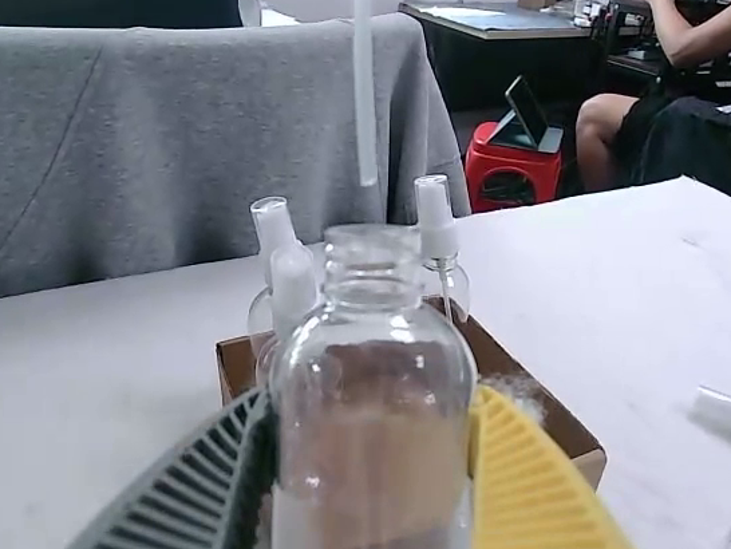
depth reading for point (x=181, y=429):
36.7 centimeters
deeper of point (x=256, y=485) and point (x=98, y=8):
point (x=98, y=8)
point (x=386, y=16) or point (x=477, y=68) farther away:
point (x=477, y=68)
